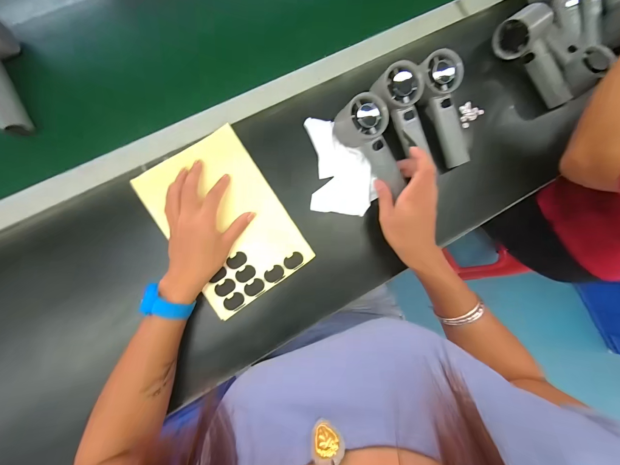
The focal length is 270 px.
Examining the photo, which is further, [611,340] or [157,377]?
[611,340]

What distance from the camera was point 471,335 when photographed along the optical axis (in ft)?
1.132

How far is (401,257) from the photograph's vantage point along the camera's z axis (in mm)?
359

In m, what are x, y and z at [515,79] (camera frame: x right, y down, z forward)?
(0.349, -0.260, 0.464)

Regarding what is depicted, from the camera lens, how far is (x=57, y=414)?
0.401 metres

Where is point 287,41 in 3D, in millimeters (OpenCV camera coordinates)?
(-61, -526, 752)

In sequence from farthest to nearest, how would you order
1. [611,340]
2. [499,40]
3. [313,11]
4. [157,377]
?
[611,340]
[313,11]
[499,40]
[157,377]

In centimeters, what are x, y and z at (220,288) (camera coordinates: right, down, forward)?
(-12.1, 7.5, 36.9)

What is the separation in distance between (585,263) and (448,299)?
0.457 m

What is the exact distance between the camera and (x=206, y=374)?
36.9 centimetres

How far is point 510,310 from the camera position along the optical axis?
1778 mm

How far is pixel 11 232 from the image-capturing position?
0.339 m

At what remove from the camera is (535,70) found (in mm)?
434

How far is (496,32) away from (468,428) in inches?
21.77

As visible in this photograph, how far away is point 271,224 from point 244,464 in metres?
0.262

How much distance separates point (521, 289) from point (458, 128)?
5.635 feet

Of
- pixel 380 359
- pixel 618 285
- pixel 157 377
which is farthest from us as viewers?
pixel 618 285

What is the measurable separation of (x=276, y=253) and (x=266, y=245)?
17mm

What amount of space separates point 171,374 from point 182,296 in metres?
0.098

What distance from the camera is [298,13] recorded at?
0.724 m

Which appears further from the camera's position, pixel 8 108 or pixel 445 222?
pixel 445 222

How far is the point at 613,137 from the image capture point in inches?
13.45

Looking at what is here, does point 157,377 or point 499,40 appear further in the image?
point 499,40
